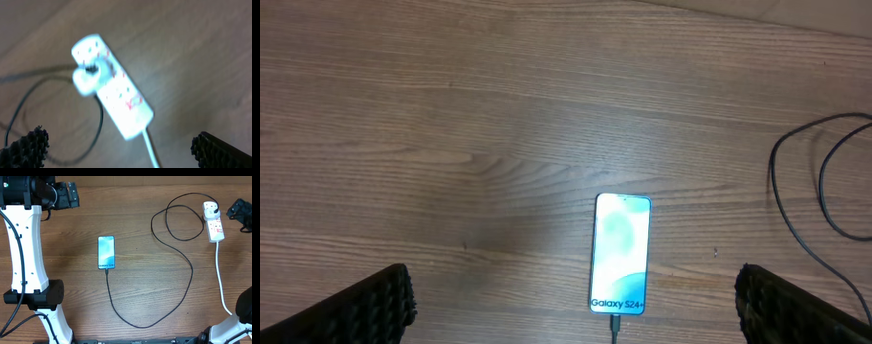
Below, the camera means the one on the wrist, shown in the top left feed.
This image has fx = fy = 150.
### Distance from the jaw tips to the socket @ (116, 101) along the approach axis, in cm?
Roughly 16.5 cm

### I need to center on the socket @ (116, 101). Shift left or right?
Left

